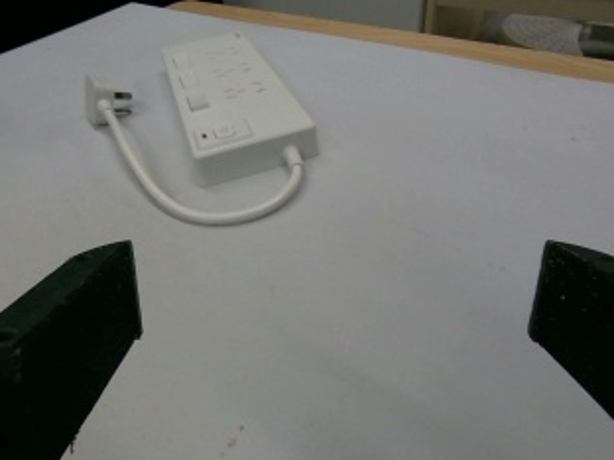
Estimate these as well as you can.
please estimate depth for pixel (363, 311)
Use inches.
8

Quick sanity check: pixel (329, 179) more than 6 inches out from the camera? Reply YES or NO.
YES.

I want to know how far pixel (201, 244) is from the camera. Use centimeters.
25

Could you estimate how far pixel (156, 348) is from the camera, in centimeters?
20

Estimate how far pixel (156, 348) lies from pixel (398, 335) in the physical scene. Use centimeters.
11

